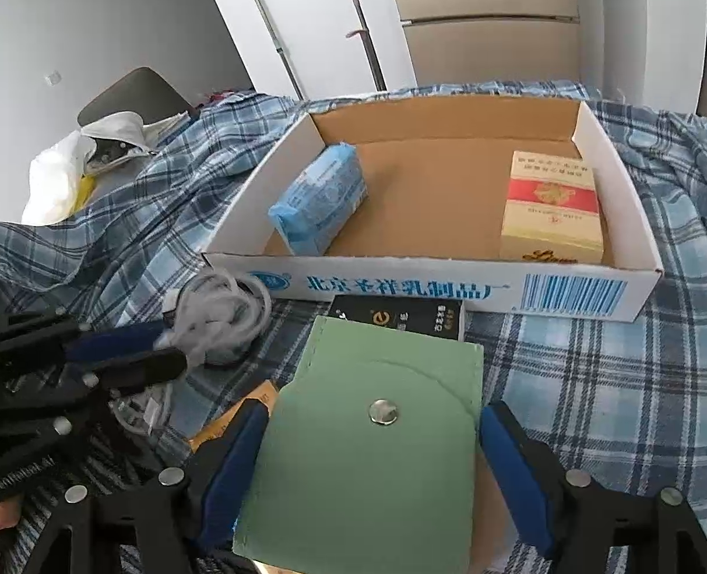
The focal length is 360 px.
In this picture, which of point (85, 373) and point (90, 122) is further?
point (90, 122)

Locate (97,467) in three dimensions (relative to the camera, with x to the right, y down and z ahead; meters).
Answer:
(-0.139, 0.092, 0.137)

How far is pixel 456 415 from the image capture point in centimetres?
10.9

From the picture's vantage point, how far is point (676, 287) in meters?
0.14

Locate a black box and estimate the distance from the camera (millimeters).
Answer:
(401, 319), 160 millimeters

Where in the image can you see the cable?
(221,313)

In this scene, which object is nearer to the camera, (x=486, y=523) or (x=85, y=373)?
(x=486, y=523)

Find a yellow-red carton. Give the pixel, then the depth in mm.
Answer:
(553, 208), 173 mm

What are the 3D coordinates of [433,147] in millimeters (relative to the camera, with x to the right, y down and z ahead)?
(65, -118, 280)

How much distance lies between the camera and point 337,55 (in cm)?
142.2

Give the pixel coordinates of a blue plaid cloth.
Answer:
[693, 359]

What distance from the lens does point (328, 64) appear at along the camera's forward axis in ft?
4.83

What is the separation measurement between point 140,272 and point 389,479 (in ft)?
0.95

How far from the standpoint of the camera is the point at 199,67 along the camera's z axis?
8.386 feet

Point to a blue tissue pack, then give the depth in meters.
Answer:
(320, 199), 0.211 meters

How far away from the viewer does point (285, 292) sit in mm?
204

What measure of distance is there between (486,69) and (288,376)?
1.09 meters

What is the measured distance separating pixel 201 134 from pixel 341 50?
4.385 ft

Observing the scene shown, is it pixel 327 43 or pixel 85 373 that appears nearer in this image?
pixel 85 373

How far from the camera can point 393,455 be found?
0.10 metres

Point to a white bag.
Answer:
[63,173]

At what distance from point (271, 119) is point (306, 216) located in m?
0.29

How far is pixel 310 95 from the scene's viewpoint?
1.64 meters
